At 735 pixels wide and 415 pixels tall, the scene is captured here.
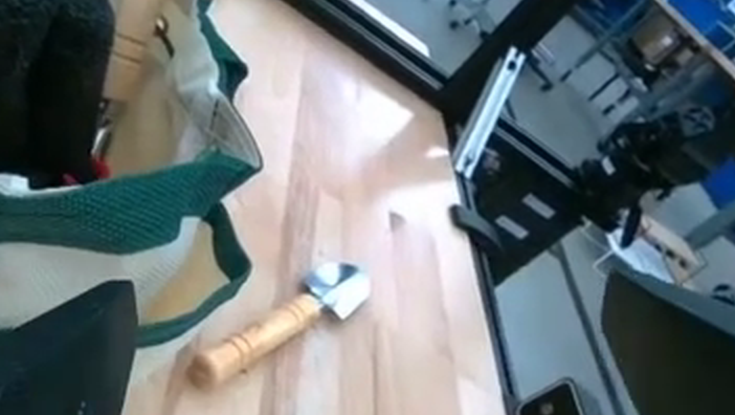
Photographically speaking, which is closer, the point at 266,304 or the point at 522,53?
the point at 266,304

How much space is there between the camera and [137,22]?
9.35 inches

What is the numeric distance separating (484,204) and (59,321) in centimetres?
77.1

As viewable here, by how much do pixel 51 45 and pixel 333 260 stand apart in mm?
297

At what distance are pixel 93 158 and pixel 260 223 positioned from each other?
0.216 m

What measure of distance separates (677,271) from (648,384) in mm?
3866

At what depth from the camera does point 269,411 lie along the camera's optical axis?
322mm

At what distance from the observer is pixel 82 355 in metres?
0.085

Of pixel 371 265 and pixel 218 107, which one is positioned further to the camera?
pixel 371 265

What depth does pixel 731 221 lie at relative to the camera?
3.640 metres

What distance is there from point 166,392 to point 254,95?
280 mm

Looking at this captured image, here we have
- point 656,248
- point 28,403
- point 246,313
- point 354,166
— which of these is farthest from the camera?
point 656,248

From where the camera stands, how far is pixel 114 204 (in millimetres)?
132

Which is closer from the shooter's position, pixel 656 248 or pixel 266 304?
pixel 266 304

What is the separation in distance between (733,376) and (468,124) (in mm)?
641

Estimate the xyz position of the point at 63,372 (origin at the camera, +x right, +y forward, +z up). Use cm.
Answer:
(-3.7, 8.0, -2.0)

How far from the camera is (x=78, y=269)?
5.54 inches

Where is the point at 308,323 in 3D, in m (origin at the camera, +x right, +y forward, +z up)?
(-0.033, 0.372, -0.063)

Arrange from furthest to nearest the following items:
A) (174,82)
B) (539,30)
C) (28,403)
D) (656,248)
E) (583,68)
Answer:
(583,68) → (656,248) → (539,30) → (174,82) → (28,403)

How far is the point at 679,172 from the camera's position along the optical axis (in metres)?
0.809

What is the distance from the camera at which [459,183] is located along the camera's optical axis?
2.197 feet

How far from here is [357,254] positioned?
18.23 inches

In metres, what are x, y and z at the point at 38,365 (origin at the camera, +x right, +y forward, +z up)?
(-0.037, 0.074, -0.018)
